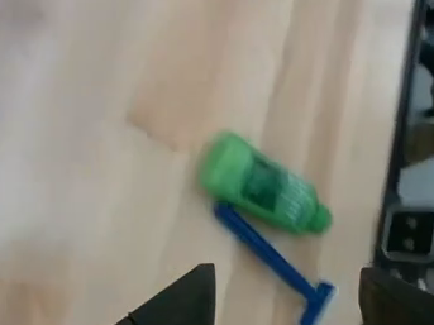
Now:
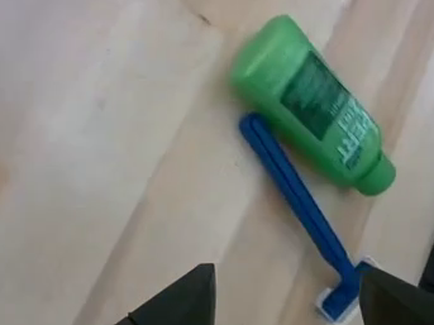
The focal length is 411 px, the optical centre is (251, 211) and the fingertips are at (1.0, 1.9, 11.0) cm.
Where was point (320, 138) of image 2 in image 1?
[272, 211]
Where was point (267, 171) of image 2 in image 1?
[239, 238]
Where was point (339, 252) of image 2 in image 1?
[301, 281]
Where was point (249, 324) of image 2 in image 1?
out of view
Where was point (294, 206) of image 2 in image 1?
[262, 258]
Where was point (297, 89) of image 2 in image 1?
[251, 184]
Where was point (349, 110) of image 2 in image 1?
[289, 185]
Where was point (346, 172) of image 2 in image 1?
[295, 227]
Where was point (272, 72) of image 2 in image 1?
[231, 177]
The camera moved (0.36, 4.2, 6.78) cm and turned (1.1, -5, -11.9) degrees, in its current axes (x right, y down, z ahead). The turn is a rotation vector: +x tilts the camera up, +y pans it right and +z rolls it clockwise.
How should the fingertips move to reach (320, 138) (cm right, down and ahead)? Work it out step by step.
Same point in image 1: (272, 211)
Lens distortion: small
Corrected for the turn = (272, 211) rotated by (-1.1, 5, 11.9) degrees = (307, 227)
Disparity in y = 227 - 138 = 89 px
Pixels from centre = 227 - 211 = 16 px
Depth = (focal length * move down - pixels from centre * move ahead) / disparity = (411 * 4.2 - 16 * 6.78) / 89 = (1726.2 - 108.48) / 89 = 1617.72 / 89 = 18.2 cm
Right of the camera = (x - centre x) * depth / focal length = (320 - 251) * 18.2 / 411 = 3.1 cm
Down from the camera = (y - centre y) * depth / focal length = (138 - 211) * 18.2 / 411 = -3.2 cm
Offset = (right, down, depth) - fingertips = (3.1, -3.2, 18.2) - (1.0, 1.9, 11.0) = (2.1, -5.1, 7.2) cm
Between the fingers? no
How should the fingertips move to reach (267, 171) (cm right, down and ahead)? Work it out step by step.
Same point in image 1: (239, 238)
Lens distortion: small
Corrected for the turn = (239, 238) rotated by (-1.1, 5, 11.9) degrees = (269, 247)
Disparity in y = 247 - 171 = 76 px
Pixels from centre = 247 - 211 = 36 px
Depth = (focal length * move down - pixels from centre * move ahead) / disparity = (411 * 4.2 - 36 * 6.78) / 76 = (1726.2 - 244.08) / 76 = 1482.12 / 76 = 19.5 cm
Right of the camera = (x - centre x) * depth / focal length = (267 - 251) * 19.5 / 411 = 0.8 cm
Down from the camera = (y - centre y) * depth / focal length = (171 - 211) * 19.5 / 411 = -1.9 cm
Offset = (right, down, depth) - fingertips = (0.8, -1.9, 19.5) - (1.0, 1.9, 11.0) = (-0.2, -3.8, 8.5) cm
Between the fingers? no
